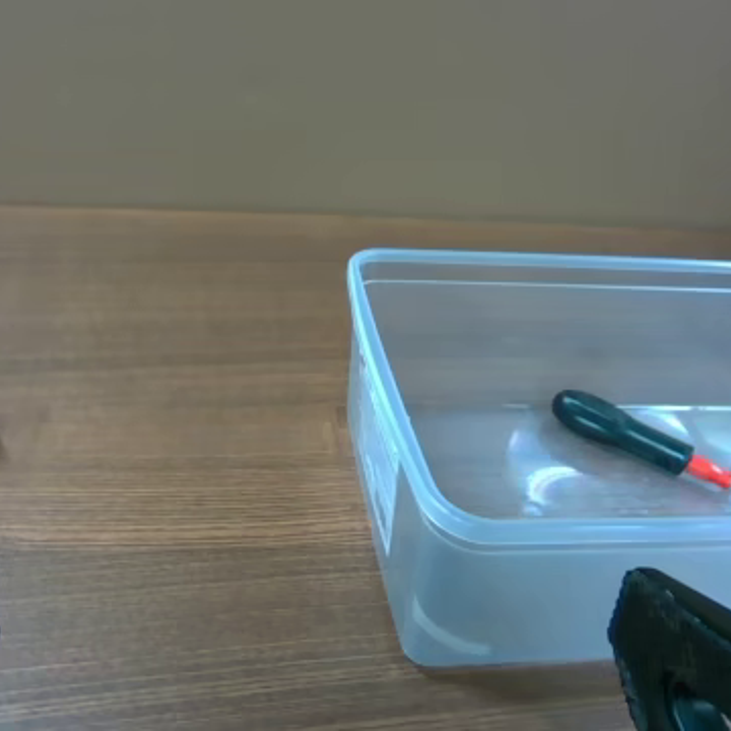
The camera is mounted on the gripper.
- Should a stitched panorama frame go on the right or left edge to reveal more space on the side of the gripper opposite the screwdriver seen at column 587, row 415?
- Left.
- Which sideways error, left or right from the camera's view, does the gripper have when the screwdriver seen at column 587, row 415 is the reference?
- Left.
